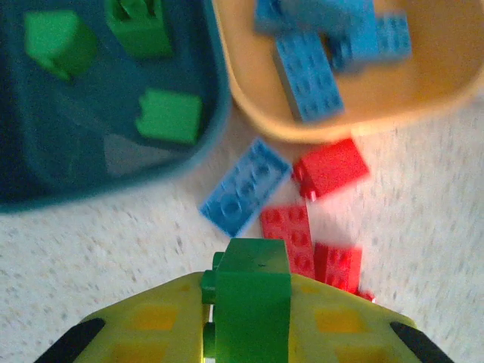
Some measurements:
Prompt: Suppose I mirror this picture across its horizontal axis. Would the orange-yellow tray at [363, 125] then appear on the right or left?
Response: right

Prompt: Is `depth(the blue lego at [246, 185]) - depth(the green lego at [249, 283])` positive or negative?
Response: positive

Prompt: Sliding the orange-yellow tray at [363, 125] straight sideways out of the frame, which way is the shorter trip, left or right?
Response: right

